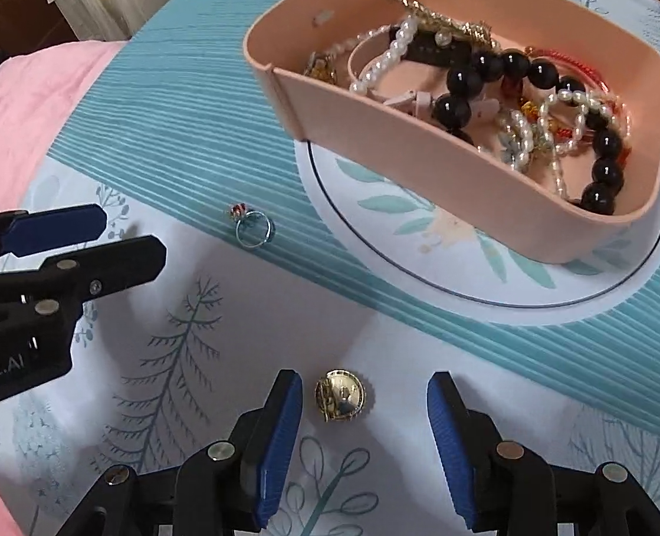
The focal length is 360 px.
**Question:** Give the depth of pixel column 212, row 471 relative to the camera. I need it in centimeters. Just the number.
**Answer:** 7

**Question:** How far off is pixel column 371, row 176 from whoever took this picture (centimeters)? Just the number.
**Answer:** 15

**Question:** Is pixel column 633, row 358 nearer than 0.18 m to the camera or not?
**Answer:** Yes.

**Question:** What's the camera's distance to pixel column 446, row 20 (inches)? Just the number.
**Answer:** 5

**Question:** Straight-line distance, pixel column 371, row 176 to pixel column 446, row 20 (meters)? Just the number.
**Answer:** 0.09

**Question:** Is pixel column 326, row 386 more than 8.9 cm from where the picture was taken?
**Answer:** Yes.

